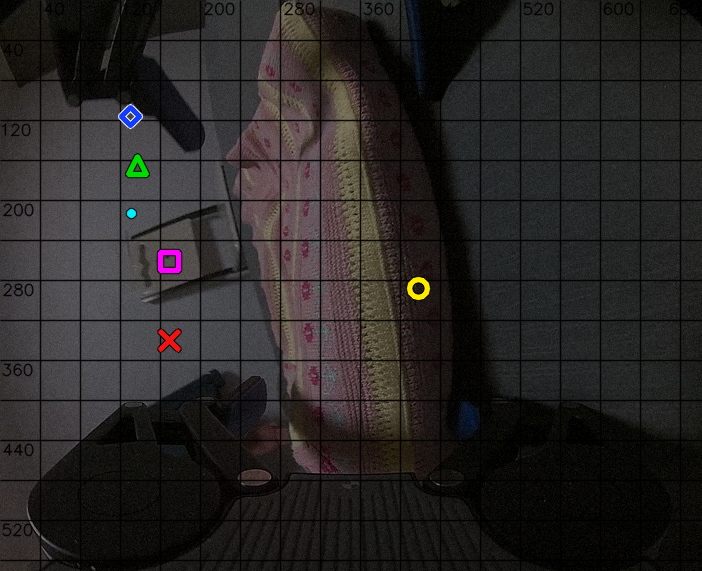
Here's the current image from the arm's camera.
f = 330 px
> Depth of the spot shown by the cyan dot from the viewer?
4.5 ft
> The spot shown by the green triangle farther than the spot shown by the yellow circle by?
4.2 ft
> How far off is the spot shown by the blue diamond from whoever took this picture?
4.5 ft
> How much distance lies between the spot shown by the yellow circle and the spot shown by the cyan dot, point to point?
5.8 ft
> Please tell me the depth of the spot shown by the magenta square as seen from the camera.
4.6 ft
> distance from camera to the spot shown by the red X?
4.6 ft
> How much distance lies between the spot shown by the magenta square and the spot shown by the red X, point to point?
1.2 ft
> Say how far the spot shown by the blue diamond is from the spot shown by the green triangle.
1.2 ft
